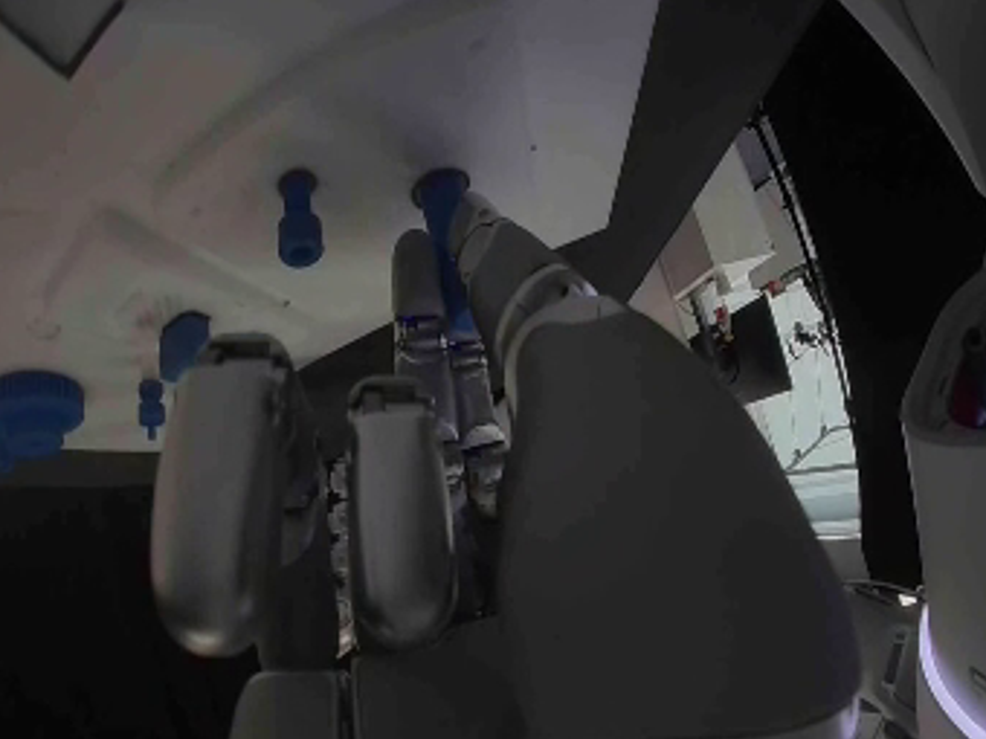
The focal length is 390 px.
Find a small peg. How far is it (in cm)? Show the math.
Location: (303, 213)
Edge pixels: (298, 169), (302, 267)
Span in the image = √((302 - 298)² + (267 - 169)²) = 98 px
Actual span ≈ 2.5 cm
Distance = focal length × actual span / span in the image = 390 × 2.5 / 98 = 9.9 cm
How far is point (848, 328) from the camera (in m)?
1.036
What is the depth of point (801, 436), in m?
3.515
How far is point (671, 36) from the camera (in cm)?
11.6
